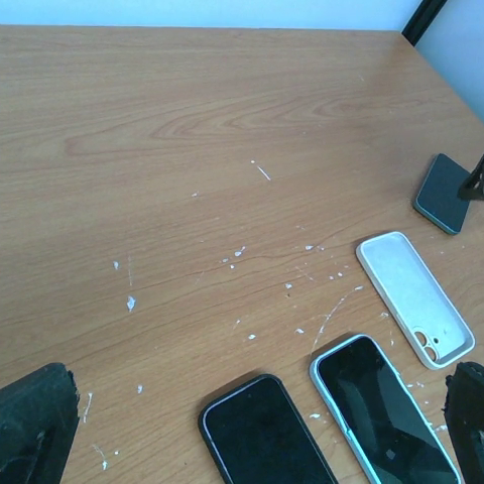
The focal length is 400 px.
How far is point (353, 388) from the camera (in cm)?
34.5
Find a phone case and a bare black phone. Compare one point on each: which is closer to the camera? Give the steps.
Phone case: at (421, 308), depth ≈ 42.9 cm
Bare black phone: at (437, 201), depth ≈ 52.5 cm
Comparison: 42.9 < 52.5
Closer to the camera: phone case
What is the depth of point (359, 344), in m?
0.369
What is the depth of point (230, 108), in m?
0.505
